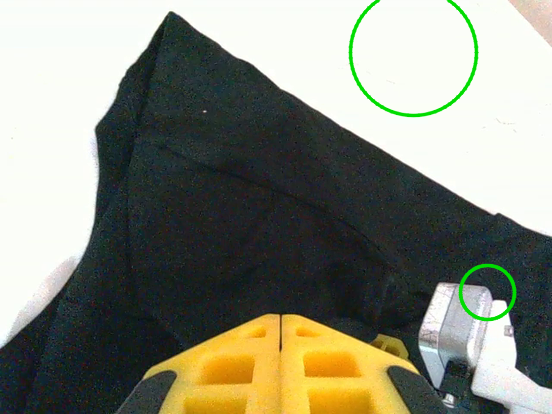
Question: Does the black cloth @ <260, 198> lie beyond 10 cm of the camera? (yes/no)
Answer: yes

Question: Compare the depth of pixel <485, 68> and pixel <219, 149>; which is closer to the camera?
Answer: pixel <219, 149>

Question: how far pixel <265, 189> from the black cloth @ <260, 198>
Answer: 0.8 cm

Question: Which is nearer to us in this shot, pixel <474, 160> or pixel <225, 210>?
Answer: pixel <225, 210>

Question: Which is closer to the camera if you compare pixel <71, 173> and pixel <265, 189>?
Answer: pixel <71, 173>

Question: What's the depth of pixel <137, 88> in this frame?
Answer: 20.8 cm

